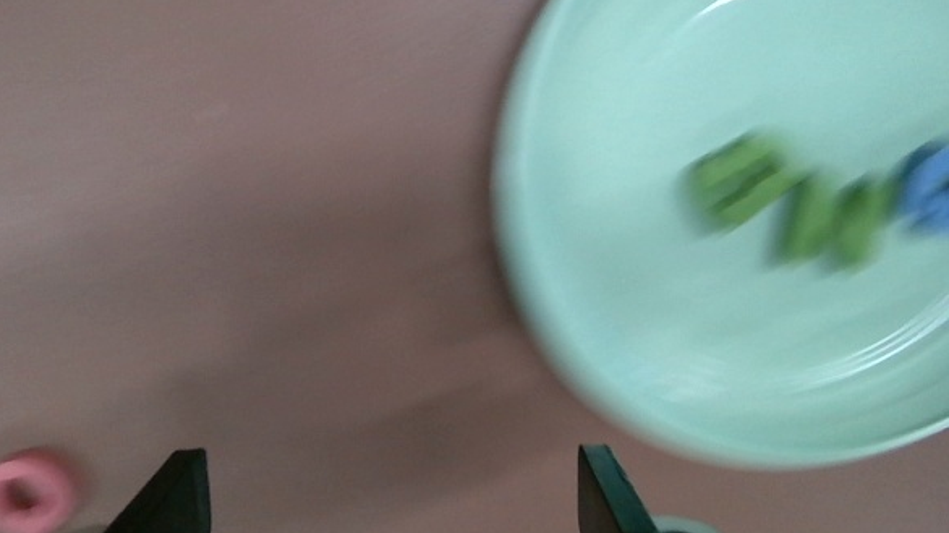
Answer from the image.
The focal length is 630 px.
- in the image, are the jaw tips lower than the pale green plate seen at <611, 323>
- yes
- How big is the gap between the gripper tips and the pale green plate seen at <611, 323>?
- 9.0 cm
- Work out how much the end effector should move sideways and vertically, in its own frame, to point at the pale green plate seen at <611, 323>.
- right by 7.1 cm; up by 2.2 cm
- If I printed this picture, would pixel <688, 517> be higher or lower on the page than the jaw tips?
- lower
